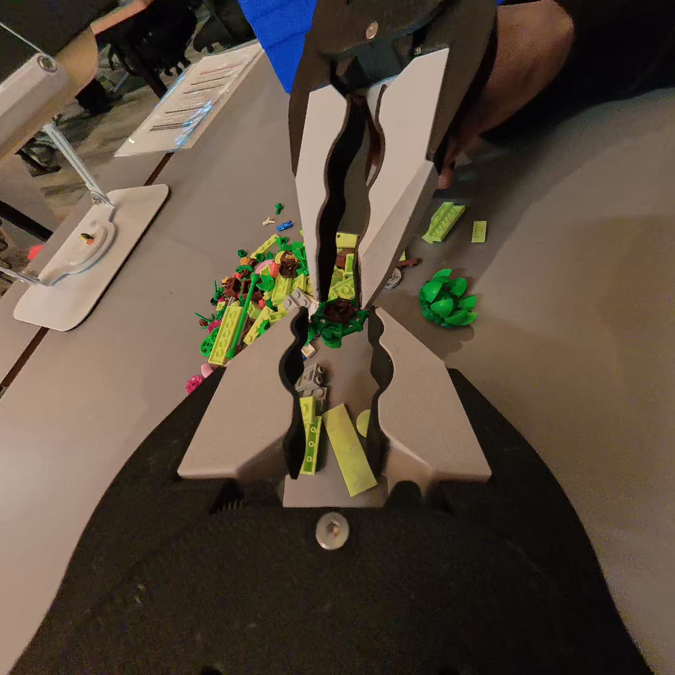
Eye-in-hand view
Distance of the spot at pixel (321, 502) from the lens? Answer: approximately 6.2 inches
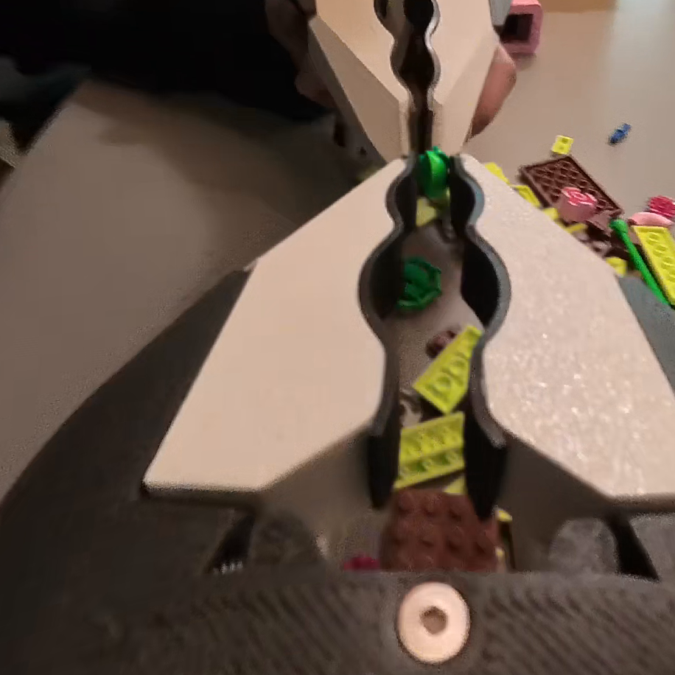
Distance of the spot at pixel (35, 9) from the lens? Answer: approximately 13.7 inches
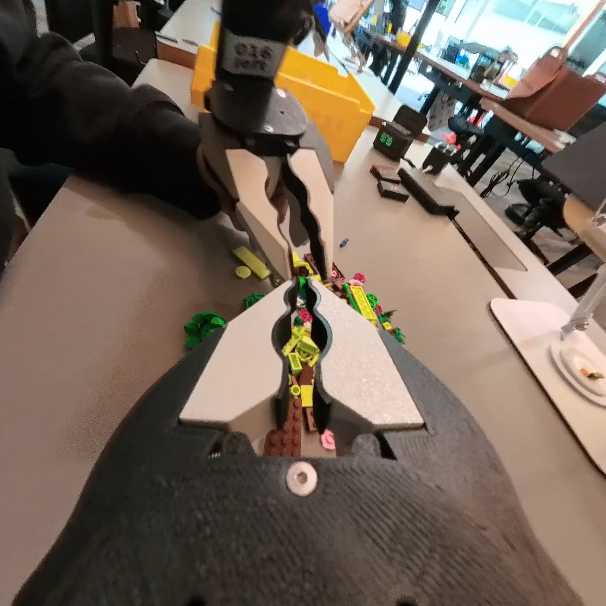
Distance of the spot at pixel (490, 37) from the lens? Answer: approximately 175.1 inches
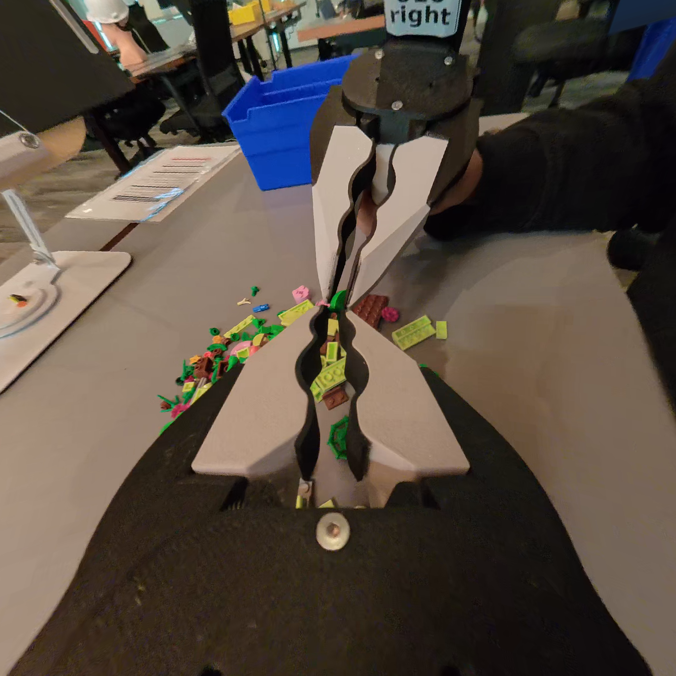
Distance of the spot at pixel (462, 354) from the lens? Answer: approximately 8.5 inches
